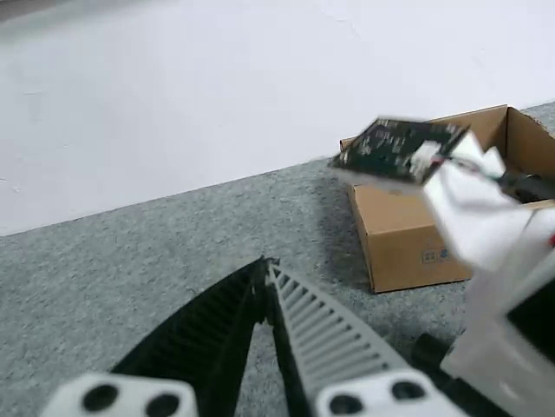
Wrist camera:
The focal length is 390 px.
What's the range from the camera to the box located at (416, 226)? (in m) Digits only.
0.234
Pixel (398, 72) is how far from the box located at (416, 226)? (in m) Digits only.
0.236
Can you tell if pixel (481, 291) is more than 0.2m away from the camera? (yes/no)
no
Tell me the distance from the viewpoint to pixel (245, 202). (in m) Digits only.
0.411
